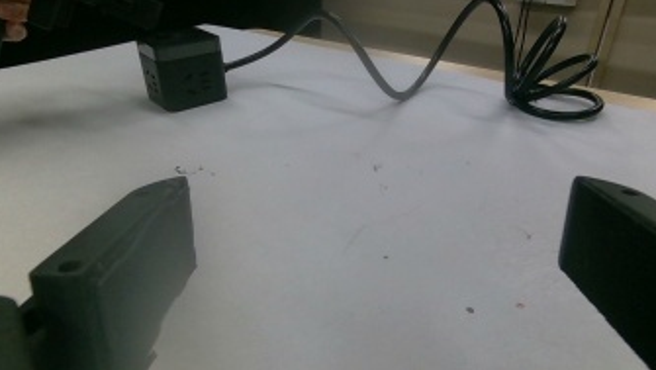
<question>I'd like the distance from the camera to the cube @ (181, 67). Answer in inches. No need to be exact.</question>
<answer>14 inches</answer>
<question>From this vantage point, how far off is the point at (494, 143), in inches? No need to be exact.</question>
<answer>12 inches</answer>
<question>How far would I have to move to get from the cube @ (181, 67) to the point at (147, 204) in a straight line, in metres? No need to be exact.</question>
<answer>0.30 metres</answer>
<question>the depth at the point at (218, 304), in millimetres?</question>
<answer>188 millimetres</answer>
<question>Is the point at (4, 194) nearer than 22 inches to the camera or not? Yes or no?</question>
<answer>Yes</answer>
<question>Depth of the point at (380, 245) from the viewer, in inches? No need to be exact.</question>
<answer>9 inches</answer>
